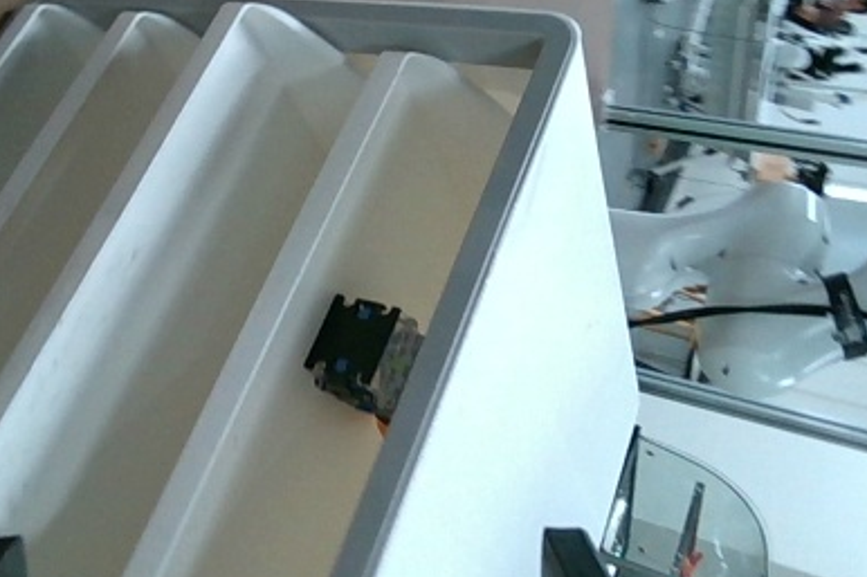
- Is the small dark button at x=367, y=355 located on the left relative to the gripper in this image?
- no
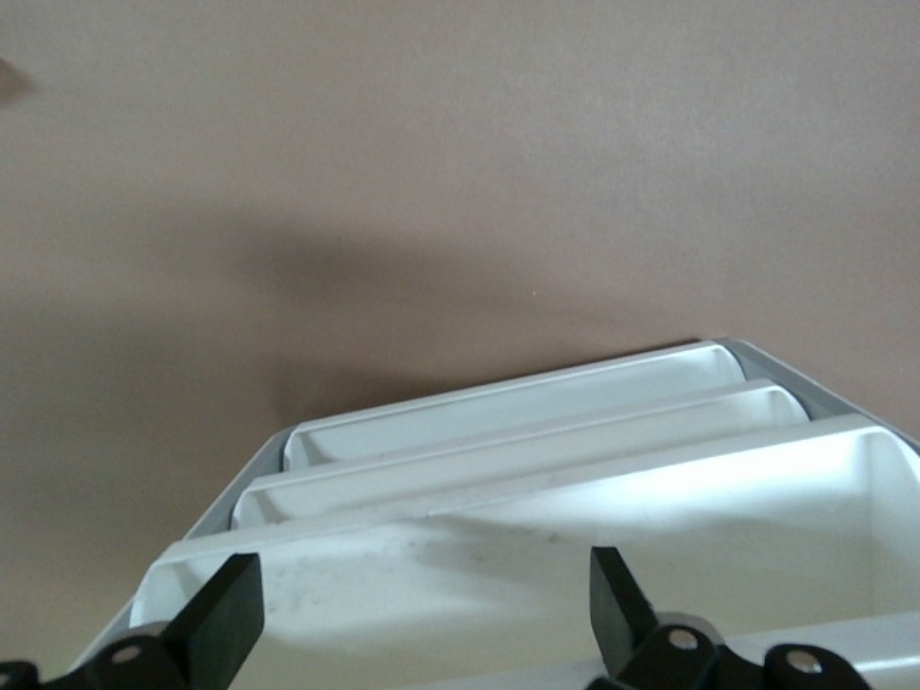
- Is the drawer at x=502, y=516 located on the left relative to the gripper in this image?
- no
